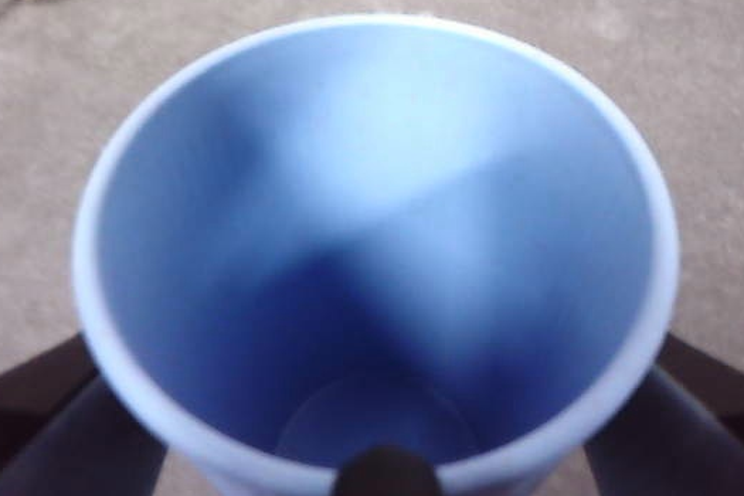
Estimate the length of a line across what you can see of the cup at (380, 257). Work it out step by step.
Physical span ≈ 7.1 cm
Endpoints: (72, 262), (677, 253)
Apparent span = √((677 - 72)² + (262 - 253)²) = 605 px
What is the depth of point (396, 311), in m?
0.145
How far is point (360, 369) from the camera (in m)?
0.159
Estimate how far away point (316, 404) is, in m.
0.155
